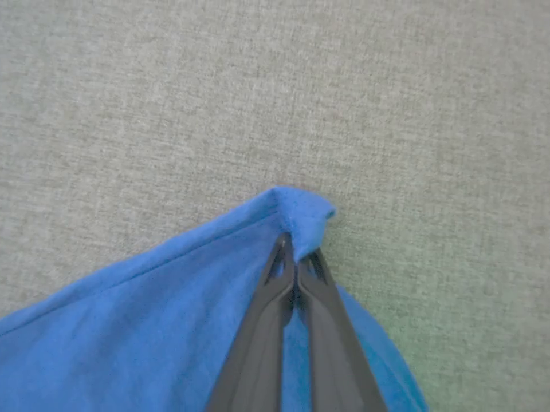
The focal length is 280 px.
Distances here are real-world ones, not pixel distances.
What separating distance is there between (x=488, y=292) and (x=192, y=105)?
0.433ft

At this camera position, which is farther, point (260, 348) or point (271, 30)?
point (271, 30)

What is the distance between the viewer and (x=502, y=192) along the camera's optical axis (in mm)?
104

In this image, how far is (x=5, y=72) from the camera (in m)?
0.113

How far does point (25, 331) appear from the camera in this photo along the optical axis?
0.095 metres

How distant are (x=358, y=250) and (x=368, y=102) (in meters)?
0.058

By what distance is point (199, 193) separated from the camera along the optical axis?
0.341 feet

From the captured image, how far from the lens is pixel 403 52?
0.113 meters

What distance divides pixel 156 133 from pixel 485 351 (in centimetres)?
14.6

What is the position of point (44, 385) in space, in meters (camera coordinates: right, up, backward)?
(-0.074, -0.057, -0.091)

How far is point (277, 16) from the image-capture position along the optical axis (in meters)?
0.116

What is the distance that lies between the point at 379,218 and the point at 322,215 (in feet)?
0.086

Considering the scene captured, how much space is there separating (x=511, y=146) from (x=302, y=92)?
8.8 cm

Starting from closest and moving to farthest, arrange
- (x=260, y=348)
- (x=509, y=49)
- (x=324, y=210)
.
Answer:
1. (x=260, y=348)
2. (x=324, y=210)
3. (x=509, y=49)

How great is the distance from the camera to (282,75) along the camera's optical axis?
111 mm

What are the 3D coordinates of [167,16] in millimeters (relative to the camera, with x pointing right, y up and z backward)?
(-44, 77, -116)

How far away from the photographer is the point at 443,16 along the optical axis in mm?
117

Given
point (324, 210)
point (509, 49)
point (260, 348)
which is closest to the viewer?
point (260, 348)

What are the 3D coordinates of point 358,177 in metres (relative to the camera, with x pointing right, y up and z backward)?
(0.031, 0.011, -0.105)

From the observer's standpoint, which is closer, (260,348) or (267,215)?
(260,348)

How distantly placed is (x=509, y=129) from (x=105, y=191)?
16.0cm

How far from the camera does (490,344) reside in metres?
0.097
